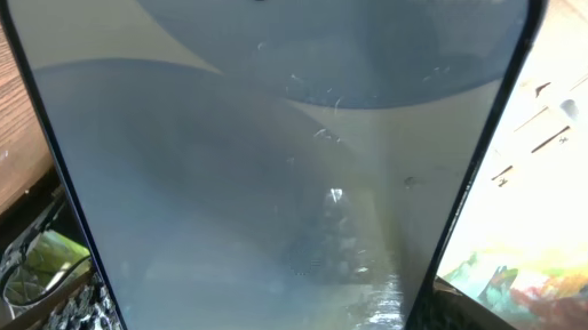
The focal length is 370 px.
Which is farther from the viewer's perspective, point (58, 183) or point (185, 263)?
point (58, 183)

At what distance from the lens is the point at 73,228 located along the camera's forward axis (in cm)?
41.1

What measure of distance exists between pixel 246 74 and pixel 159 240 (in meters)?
0.043

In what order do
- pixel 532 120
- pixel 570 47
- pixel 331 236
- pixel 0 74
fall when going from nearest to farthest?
pixel 331 236 → pixel 0 74 → pixel 570 47 → pixel 532 120

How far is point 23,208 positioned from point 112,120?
1.338 feet

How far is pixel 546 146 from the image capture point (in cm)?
95.6

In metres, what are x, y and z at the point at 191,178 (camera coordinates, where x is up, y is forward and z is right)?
(-0.003, 0.071, -0.020)

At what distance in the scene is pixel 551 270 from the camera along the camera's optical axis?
3.941ft

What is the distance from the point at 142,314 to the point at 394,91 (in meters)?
0.080

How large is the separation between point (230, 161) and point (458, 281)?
1374 millimetres

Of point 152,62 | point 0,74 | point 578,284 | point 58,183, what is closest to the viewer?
point 152,62

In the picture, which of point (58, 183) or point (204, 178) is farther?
point (58, 183)

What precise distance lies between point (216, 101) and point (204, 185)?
1.8 centimetres

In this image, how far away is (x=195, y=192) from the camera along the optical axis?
7.3cm

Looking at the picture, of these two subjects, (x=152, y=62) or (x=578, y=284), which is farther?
(x=578, y=284)

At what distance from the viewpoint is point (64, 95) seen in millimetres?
61

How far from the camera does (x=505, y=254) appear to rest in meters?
1.180

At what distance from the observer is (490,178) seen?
103.0 centimetres

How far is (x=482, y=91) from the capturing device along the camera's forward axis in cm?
6.2

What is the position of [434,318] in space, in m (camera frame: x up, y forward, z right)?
(-0.033, 0.082, 0.030)

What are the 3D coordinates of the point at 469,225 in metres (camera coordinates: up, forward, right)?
(-0.177, 1.128, 0.511)

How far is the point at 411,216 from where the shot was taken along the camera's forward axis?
0.076 m

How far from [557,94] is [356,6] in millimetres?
1021
